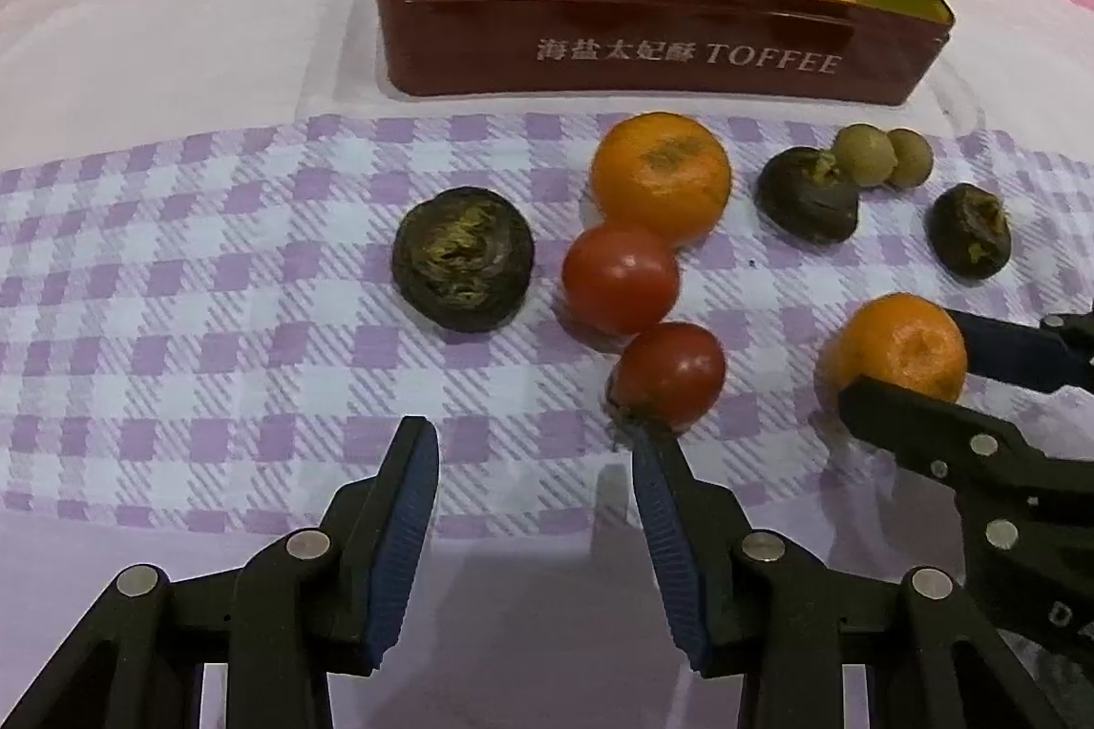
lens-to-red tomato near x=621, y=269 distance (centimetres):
14.5
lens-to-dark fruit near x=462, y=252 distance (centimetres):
14.6
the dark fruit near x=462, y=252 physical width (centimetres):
3.7
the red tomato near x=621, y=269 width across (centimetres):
3.1
